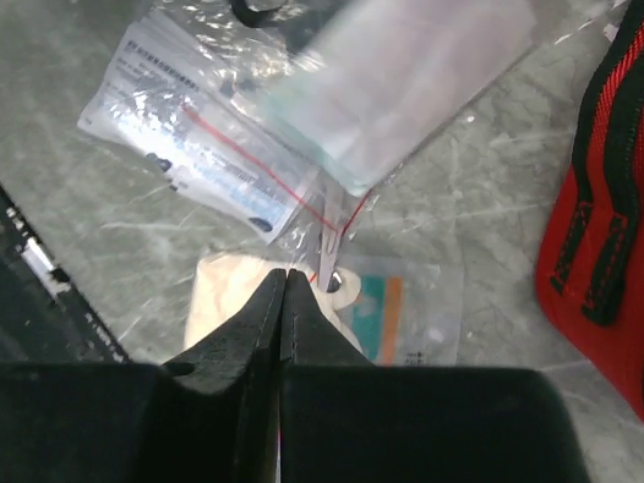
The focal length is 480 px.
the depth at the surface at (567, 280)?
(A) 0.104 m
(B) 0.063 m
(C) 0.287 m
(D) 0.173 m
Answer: (D)
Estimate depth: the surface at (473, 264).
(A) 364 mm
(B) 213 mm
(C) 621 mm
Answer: (B)
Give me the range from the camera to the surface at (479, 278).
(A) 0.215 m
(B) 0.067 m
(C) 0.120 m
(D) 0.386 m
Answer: (A)
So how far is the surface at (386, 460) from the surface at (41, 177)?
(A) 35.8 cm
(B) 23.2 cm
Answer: (B)
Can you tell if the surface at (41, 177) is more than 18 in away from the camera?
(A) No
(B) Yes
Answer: (A)
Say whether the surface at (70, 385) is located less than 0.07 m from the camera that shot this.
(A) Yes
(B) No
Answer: (A)
